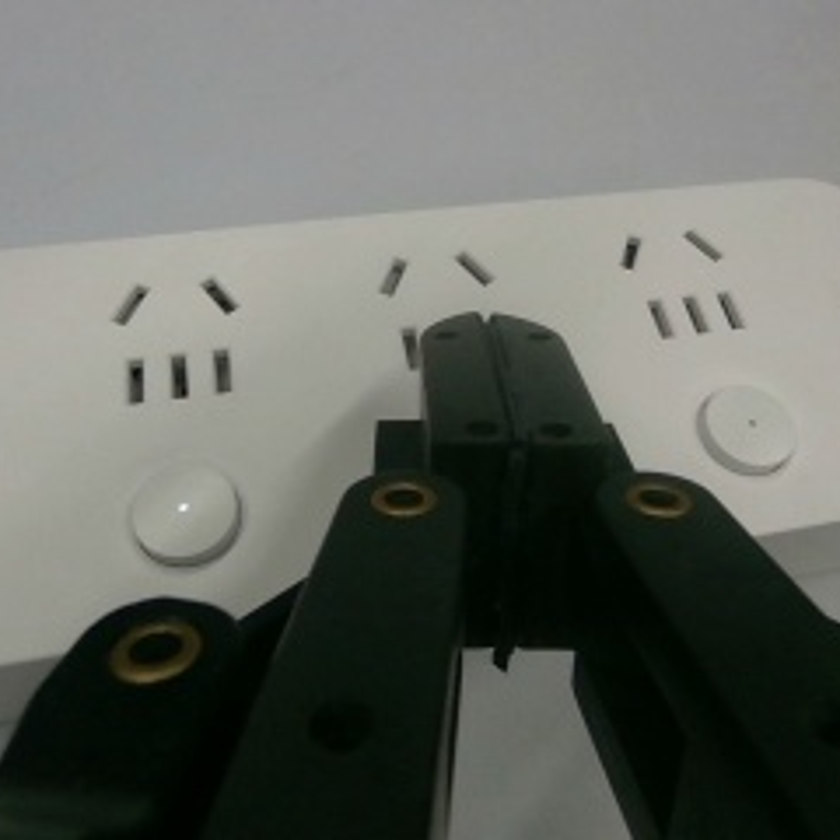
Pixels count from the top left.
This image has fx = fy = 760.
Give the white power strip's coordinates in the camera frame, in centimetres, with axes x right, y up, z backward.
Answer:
-3.2, 0.2, -11.4
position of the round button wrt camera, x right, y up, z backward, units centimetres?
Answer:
-3.3, -1.3, -10.4
